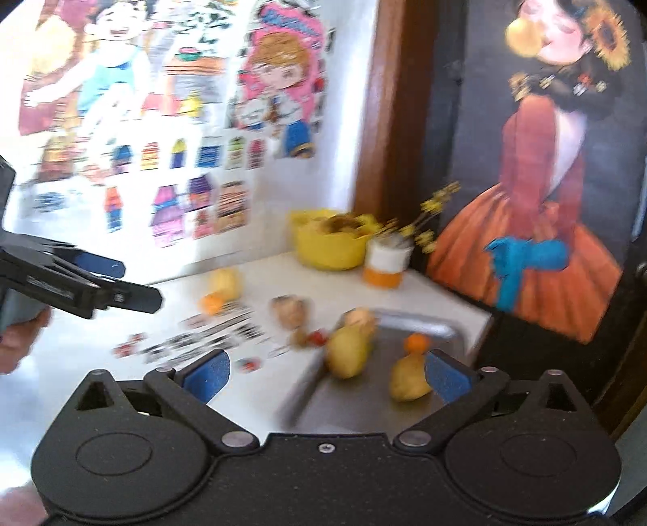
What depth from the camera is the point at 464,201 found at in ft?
2.538

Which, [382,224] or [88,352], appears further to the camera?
[382,224]

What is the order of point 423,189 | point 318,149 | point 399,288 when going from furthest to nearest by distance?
point 423,189 → point 318,149 → point 399,288

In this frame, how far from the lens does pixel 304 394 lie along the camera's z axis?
326mm

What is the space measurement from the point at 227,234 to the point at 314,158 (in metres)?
0.289

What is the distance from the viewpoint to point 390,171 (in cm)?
71.6

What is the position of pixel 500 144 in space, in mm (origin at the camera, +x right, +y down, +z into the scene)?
(467, -364, 660)

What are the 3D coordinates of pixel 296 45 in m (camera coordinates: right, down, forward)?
(-0.066, -0.501, 0.505)

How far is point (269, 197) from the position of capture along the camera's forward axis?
2.075 feet

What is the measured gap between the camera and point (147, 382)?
2.88 inches

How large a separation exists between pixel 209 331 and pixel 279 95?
480 millimetres

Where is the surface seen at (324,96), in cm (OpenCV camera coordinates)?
(-0.5, -43.7, 63.2)

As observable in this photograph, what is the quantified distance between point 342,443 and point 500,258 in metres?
0.856

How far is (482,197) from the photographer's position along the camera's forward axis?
740mm

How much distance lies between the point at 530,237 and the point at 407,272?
1.226 ft

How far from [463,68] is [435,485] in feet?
3.107

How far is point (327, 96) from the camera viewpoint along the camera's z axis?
0.637 m

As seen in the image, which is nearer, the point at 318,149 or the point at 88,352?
the point at 88,352

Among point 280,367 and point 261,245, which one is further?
point 261,245

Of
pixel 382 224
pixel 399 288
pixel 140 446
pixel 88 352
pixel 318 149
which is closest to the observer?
pixel 140 446

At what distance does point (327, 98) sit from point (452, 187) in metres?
0.401

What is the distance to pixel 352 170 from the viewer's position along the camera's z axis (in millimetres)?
730

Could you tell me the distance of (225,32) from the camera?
38.4 cm
